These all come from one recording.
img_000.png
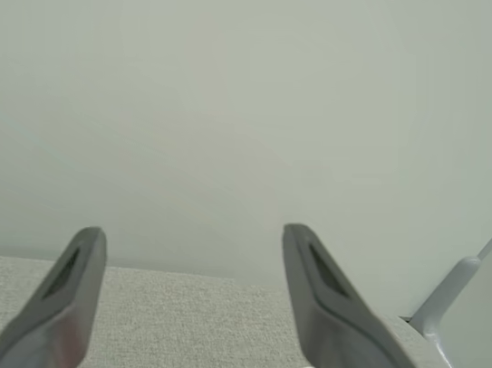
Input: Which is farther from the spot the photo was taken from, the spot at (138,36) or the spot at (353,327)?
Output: The spot at (138,36)
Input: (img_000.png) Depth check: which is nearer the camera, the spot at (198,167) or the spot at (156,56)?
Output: The spot at (156,56)
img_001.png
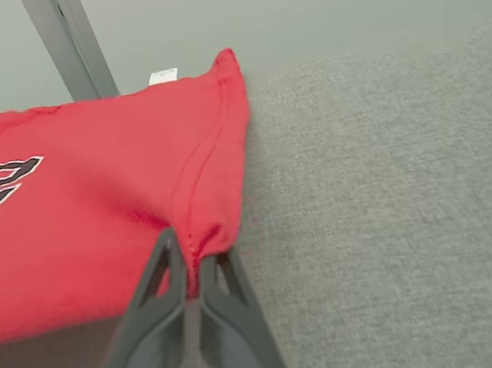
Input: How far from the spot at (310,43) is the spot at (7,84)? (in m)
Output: 0.441 m
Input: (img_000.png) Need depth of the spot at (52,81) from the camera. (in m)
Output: 0.485 m
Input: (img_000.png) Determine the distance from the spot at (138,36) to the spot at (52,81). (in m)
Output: 0.110 m
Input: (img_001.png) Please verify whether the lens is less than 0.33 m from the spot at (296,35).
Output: No
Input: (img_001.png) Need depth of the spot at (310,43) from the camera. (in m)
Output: 0.631 m
